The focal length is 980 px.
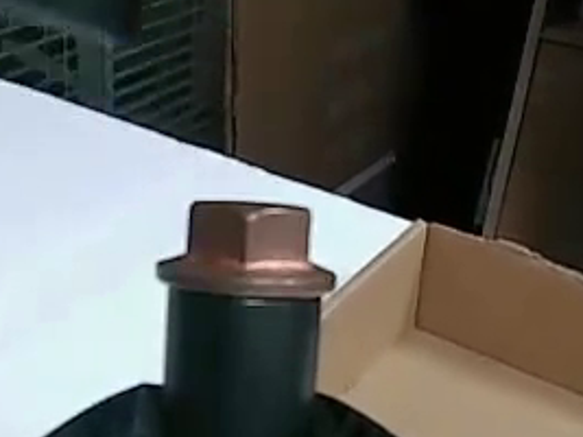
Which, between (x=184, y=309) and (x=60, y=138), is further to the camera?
(x=60, y=138)

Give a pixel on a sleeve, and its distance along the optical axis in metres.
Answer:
[234,403], 0.132 metres

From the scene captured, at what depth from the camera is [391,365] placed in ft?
1.339

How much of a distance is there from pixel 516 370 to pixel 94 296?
0.186 metres

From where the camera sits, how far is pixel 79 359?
39.3 centimetres

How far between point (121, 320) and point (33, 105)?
0.235 meters

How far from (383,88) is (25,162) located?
130.7 cm

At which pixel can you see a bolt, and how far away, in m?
(243,243), 0.133 m

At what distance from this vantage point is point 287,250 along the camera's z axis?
136 mm

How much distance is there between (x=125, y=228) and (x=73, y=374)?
4.75 inches

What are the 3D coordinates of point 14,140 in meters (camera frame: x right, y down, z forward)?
(-0.159, -0.044, 0.564)

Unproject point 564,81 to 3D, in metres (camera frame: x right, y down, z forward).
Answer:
(0.363, -0.181, 1.336)

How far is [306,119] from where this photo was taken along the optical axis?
154.6 cm

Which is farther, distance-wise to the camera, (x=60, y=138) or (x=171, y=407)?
(x=60, y=138)

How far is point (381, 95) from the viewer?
1.797 metres

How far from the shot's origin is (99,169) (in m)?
0.543

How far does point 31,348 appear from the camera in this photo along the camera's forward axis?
0.397 metres

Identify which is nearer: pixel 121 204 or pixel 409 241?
pixel 409 241

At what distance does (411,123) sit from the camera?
6.535ft
